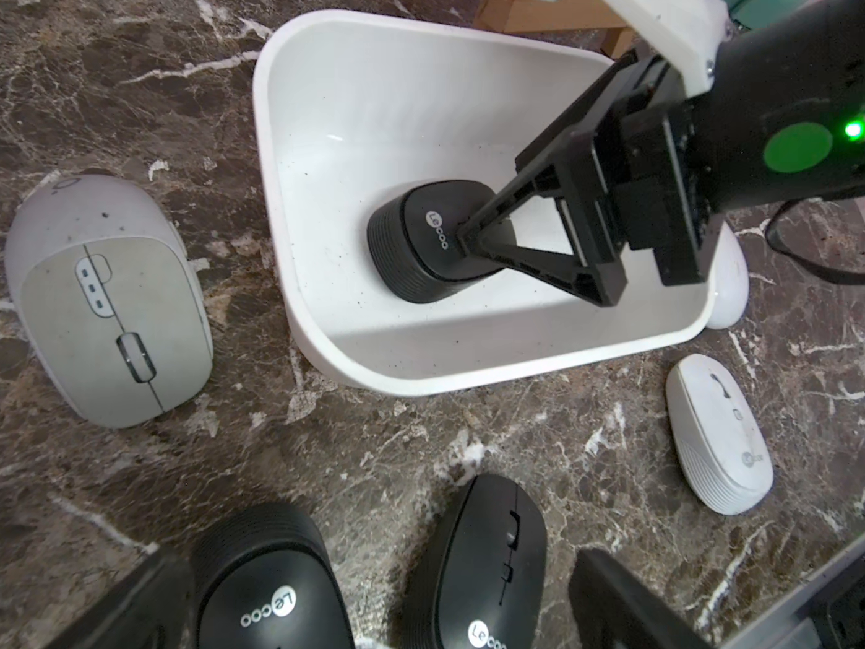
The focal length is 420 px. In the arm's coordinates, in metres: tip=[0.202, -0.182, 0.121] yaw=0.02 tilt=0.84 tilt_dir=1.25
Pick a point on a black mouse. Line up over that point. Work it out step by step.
Black mouse: at (474, 594)
Spot straight below the gripper: (308, 529)
Error right in the picture ≈ 0.074 m
Error up in the picture ≈ -0.027 m
Picture right, in the arm's axes = (cos(yaw), sin(yaw)) = (cos(0.02), sin(0.02)) = (1.000, 0.020)
Picture up, in the arm's axes = (-sin(yaw), cos(yaw)) = (-0.020, 1.000)
Move = error right × picture right + error up × picture up = 0.074 × (1.000, 0.020) + (-0.027) × (-0.020, 1.000) = (0.075, -0.026) m
New position = tip + move = (0.202, -0.182) + (0.075, -0.026) = (0.277, -0.208) m
Length of the move = √(0.075² + (-0.026)²) = 0.079 m
Lined up before the move (within 0.02 m)? 0.079 ≥ 0.02, so no
